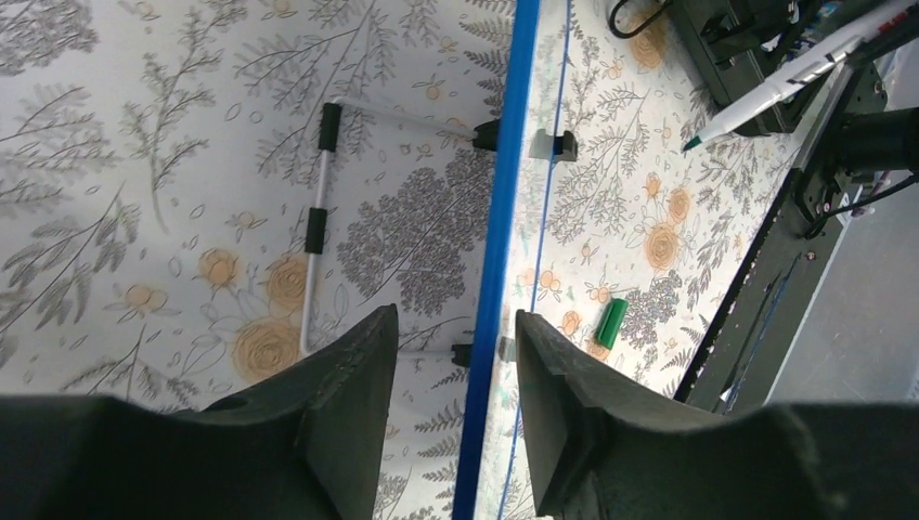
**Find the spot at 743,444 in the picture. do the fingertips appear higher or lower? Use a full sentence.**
In the picture, the fingertips appear higher than the spot at 743,444.

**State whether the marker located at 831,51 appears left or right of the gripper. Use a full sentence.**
Aligning the TCP with the marker located at 831,51 requires a shift to the right.

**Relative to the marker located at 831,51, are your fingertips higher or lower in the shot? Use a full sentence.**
The fingertips are lower in the shot.

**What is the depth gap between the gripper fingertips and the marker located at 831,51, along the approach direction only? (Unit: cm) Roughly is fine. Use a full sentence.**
The forward offset of the marker located at 831,51 from the gripper's fingertips along the gripper's pointing direction is 8 cm.

